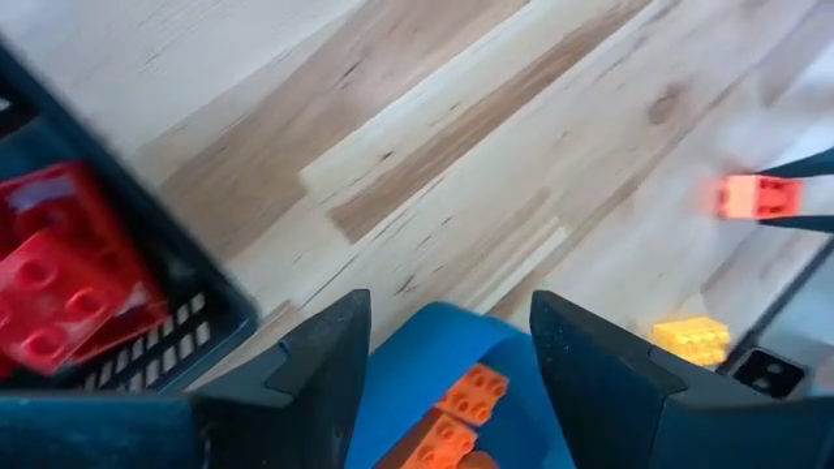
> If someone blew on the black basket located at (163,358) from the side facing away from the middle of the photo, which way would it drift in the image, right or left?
right
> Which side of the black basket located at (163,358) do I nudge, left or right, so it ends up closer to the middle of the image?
left
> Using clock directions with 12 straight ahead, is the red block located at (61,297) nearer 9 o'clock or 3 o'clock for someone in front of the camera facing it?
3 o'clock
